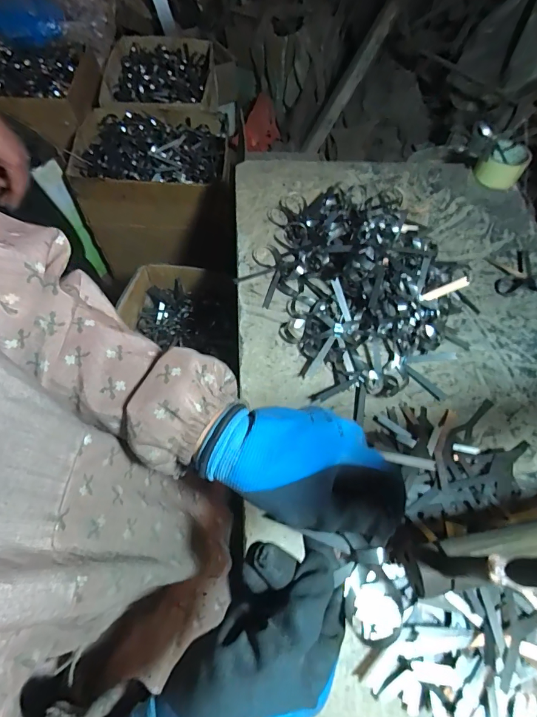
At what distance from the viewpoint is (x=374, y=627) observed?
1.289ft

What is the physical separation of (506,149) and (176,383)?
0.842m

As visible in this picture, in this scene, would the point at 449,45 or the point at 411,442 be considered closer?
the point at 411,442

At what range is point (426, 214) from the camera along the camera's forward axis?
0.703 metres

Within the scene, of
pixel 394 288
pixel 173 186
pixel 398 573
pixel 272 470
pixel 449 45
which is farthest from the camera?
pixel 449 45

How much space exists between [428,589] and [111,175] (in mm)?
1107

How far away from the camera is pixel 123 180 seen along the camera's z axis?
3.197 ft

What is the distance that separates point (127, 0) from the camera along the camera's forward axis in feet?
5.366

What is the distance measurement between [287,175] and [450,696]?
78.7 centimetres

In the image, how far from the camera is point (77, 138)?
1039 millimetres

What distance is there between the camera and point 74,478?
245 mm

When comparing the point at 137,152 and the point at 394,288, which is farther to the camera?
the point at 137,152

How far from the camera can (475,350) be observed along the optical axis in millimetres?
573

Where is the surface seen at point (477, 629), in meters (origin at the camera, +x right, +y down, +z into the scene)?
(0.204, 0.263, 0.374)

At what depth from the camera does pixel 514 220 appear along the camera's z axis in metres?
0.718

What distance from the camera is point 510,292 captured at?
2.022 ft

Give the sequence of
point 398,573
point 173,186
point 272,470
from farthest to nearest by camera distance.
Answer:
1. point 173,186
2. point 398,573
3. point 272,470

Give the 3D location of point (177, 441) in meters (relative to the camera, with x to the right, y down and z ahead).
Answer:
(-0.060, 0.055, 0.259)

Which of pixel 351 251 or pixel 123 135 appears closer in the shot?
pixel 351 251

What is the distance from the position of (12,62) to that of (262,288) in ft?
4.240

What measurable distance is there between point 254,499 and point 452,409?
0.375m

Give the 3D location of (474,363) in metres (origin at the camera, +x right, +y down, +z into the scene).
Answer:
(0.303, 0.008, 0.562)

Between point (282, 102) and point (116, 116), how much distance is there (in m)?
0.983
